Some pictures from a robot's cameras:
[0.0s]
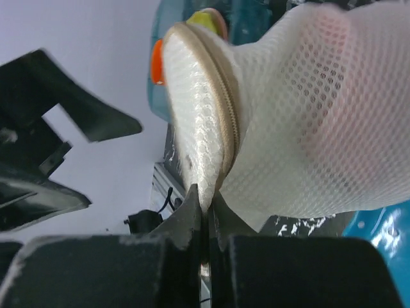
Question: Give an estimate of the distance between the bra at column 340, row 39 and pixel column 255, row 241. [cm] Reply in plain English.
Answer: About 14.1 centimetres apart.

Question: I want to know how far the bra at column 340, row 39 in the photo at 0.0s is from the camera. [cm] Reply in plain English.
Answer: I'd estimate 13.3 centimetres.

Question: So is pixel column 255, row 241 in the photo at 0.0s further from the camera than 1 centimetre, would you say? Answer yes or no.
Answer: yes

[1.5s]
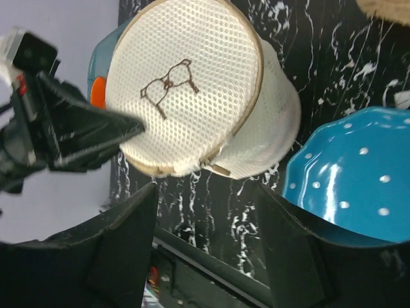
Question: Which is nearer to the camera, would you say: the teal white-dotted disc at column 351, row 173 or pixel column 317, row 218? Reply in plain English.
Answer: Pretty sure it's pixel column 317, row 218.

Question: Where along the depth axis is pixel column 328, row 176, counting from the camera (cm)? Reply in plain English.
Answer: Somewhere near 28.3 centimetres.

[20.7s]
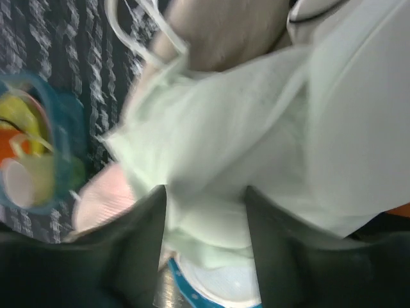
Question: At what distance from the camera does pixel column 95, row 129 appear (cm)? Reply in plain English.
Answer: Roughly 47.5 centimetres.

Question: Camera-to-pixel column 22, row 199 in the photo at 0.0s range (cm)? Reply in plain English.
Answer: It's roughly 17.9 centimetres from the lens.

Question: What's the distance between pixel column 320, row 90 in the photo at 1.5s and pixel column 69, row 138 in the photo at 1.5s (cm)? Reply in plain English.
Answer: They're about 28.1 centimetres apart.

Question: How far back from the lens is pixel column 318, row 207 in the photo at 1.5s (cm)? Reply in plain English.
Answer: About 29.0 centimetres.

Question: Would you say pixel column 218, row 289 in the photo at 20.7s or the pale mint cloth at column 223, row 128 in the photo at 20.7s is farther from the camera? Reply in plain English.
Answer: Probably pixel column 218, row 289 in the photo at 20.7s.

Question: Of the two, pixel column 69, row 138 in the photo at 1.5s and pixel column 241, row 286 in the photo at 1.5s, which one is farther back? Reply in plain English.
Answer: Pixel column 241, row 286 in the photo at 1.5s.

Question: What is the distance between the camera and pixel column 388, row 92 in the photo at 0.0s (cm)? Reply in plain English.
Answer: The depth is 13.1 centimetres.

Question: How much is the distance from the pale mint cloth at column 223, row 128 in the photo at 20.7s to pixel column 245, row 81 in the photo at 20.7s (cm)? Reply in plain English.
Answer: Around 3.3 centimetres, point to point.

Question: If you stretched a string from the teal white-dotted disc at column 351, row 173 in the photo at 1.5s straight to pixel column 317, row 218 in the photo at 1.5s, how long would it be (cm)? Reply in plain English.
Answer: I get 20.7 centimetres.

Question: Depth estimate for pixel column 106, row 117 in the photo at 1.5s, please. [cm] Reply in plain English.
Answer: 23.8 centimetres.

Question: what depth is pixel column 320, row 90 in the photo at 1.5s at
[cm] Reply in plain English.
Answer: Maybe 29.9 centimetres.

